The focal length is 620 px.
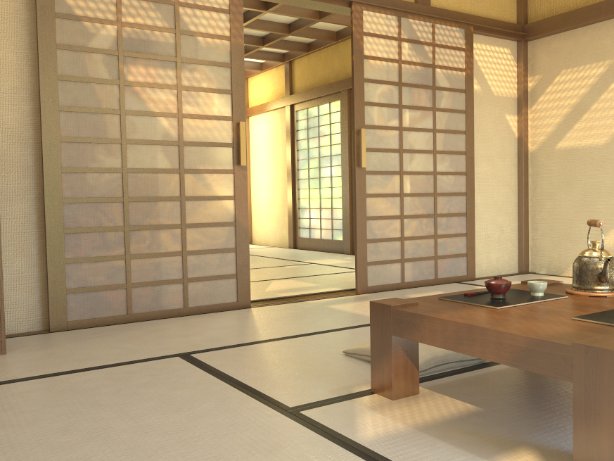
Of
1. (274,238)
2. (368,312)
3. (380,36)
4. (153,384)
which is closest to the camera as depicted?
(153,384)

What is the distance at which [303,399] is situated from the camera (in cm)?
231

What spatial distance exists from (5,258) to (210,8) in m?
2.05

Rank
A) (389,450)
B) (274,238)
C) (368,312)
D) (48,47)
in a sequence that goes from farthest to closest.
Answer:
(274,238)
(368,312)
(48,47)
(389,450)

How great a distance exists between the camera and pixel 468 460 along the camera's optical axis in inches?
68.2

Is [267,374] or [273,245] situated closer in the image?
[267,374]

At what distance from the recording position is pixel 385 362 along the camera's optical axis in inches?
90.6

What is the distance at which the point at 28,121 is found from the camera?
371 centimetres

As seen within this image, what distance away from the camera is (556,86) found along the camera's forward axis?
5722 millimetres

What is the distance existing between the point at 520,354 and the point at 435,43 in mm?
4007

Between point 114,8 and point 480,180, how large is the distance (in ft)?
11.4

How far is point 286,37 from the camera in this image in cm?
877

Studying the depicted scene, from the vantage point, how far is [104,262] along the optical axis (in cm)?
386

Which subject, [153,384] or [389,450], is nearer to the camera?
[389,450]

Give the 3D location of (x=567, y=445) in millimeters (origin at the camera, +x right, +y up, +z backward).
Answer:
(766, -631, -1821)

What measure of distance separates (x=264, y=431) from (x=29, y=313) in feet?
7.58

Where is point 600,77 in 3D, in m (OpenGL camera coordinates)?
(2.54, 1.32, -5.35)

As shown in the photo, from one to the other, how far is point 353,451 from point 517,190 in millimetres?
4726

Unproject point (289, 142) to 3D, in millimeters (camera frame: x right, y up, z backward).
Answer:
(-272, 1367, -9705)

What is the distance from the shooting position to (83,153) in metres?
3.78

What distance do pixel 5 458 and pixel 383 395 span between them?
1261 mm

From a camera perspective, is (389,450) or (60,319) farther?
(60,319)

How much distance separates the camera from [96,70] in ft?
12.5
